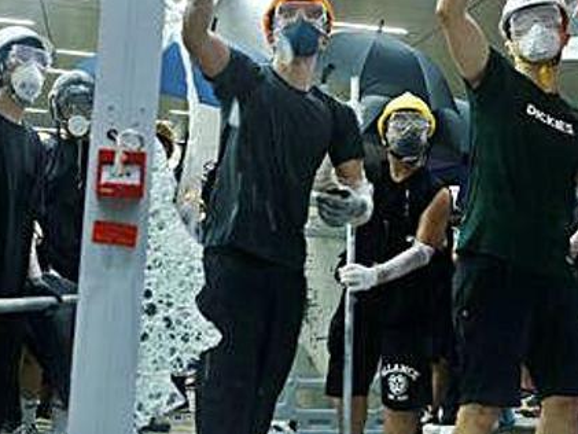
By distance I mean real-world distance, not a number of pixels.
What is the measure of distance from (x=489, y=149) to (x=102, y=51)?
1114 mm

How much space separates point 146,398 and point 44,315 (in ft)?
4.78

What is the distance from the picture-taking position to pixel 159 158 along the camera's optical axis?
7.22 ft

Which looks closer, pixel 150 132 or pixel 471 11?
pixel 150 132

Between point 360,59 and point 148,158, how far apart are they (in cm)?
104

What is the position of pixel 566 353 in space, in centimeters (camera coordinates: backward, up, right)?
(-270, -37, 74)

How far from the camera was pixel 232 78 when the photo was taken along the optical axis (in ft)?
7.70

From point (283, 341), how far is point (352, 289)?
605 mm

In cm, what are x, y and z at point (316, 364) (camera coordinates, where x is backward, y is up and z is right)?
(-330, -49, 9)

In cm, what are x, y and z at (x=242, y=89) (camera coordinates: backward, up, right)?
(-236, 31, -11)

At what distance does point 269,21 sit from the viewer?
251cm

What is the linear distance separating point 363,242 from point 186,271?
1.07 m

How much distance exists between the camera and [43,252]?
395cm

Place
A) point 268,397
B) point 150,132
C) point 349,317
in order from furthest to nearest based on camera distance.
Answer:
point 349,317 → point 268,397 → point 150,132

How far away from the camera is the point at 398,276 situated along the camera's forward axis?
132 inches

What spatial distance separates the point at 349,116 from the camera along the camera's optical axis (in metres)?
2.61

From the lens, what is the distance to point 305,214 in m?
2.48

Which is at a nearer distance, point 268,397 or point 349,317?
point 268,397

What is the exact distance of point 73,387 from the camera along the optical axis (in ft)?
6.74

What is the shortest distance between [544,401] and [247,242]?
0.99 m

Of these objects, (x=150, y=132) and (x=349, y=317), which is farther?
(x=349, y=317)

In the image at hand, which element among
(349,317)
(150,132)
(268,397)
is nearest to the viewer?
(150,132)

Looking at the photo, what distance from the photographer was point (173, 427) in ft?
8.10
